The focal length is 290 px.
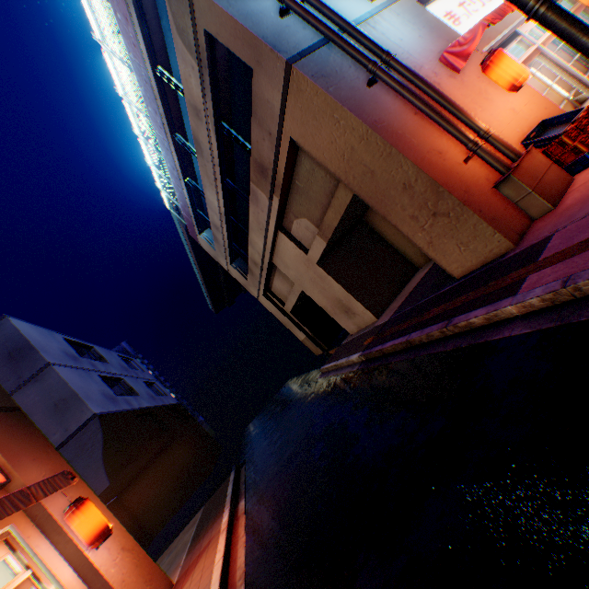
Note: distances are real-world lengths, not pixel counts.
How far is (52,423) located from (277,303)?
40.5 ft

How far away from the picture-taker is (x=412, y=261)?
492 inches

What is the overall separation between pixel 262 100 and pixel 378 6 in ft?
11.8

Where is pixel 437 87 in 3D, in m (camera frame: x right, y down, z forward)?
(3.18, -4.58, 6.54)

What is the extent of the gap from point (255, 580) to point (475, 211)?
23.6 feet

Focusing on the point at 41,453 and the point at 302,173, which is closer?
the point at 41,453

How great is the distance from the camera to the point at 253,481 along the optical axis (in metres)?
9.05

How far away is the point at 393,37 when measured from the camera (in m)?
6.87

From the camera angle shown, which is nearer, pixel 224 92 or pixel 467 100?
pixel 467 100

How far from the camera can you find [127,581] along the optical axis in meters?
5.88

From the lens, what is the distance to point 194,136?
35.9 feet

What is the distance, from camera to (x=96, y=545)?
561cm

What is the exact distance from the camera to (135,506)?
57.4ft

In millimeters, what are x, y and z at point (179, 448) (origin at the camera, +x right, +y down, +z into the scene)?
(-7307, 9831, 18781)

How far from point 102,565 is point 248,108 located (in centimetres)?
1152

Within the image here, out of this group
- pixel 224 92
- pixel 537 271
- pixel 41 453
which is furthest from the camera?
pixel 224 92

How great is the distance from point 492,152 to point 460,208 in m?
1.71

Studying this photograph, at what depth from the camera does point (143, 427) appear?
1519 cm

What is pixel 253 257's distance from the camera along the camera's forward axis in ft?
51.1

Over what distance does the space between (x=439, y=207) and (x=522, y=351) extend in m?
3.51

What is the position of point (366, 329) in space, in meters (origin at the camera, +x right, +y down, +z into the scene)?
(2.92, 1.40, 11.91)

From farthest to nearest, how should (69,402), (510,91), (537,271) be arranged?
(69,402) → (510,91) → (537,271)

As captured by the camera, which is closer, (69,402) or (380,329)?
(380,329)
